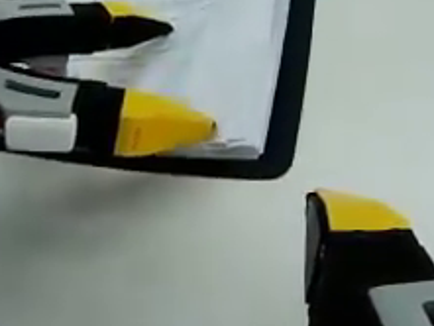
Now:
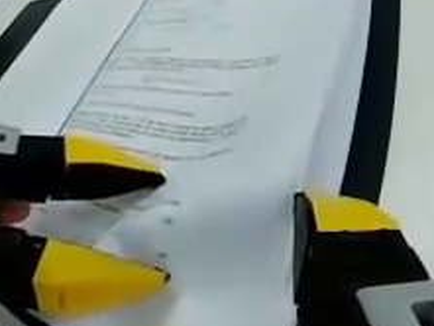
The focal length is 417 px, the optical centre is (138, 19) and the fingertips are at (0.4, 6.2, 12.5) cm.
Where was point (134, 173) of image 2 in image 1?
[155, 23]
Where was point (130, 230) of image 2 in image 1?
[159, 70]
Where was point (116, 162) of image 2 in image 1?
[144, 14]
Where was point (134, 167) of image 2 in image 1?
[155, 19]
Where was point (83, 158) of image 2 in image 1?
[122, 12]
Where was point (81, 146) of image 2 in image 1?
[117, 6]
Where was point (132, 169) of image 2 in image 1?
[154, 20]
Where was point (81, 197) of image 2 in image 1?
[117, 46]
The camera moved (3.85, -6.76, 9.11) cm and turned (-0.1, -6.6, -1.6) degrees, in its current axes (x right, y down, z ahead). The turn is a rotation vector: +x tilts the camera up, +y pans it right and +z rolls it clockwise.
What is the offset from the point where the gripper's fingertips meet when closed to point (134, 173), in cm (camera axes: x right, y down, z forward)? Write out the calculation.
In image 1: (155, 23)
Lens distortion: small
Corrected for the turn = (155, 23) rotated by (0.1, 6.6, 1.6) degrees = (203, 23)
Disparity in y = 23 - 173 = -150 px
Pixels from centre = 23 - 19 = 4 px
Depth = (focal length * move down - pixels from centre * move ahead) / disparity = (417 * (-6.76) - 4 * 9.11) / (-150) = (-2818.92 - 36.44) / (-150) = -2855.36 / (-150) = 19.0 cm
Right of the camera ~ -0.2 cm
Down from the camera ~ 7.4 cm
Offset = (right, down, depth) - fingertips = (-0.2, 7.4, 19.0) - (0.4, 6.2, 12.5) = (-0.6, 1.2, 6.5) cm
If I closed now, would that point be between the fingertips? no
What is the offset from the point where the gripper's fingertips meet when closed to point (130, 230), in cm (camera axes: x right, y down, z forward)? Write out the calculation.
In image 1: (159, 70)
Lens distortion: too large to triangulate
Estimated depth ~ 16.9 cm
Right of the camera ~ -0.4 cm
Down from the camera ~ 9.4 cm
Offset = (right, down, depth) - fingertips = (-0.4, 9.4, 16.9) - (0.4, 6.2, 12.5) = (-0.8, 3.2, 4.4) cm
If I closed now, would that point be between the fingertips? no
